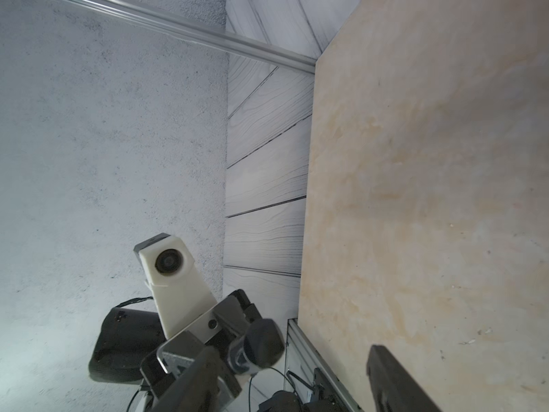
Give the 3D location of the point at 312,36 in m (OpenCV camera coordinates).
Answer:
(0.094, -0.379, 0.572)

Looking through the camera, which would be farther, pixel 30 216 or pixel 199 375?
pixel 30 216

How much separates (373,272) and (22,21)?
80.5cm

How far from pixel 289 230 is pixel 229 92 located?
389 mm

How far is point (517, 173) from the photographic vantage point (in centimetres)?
19.0

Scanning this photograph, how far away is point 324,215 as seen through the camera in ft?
1.727

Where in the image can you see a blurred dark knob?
[263,342]

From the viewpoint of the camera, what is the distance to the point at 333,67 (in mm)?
533

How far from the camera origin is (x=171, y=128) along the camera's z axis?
60.3cm

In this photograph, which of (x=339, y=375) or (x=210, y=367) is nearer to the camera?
(x=210, y=367)

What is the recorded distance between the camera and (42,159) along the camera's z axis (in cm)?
53.1

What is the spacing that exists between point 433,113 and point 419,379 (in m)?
0.307

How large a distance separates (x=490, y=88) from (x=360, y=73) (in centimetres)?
25.0

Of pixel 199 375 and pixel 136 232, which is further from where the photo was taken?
pixel 136 232

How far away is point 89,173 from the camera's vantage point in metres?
0.555

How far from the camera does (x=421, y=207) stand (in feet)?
0.924

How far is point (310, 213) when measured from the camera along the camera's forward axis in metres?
0.600

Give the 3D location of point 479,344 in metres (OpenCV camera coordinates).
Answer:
(0.202, 0.126, 0.204)
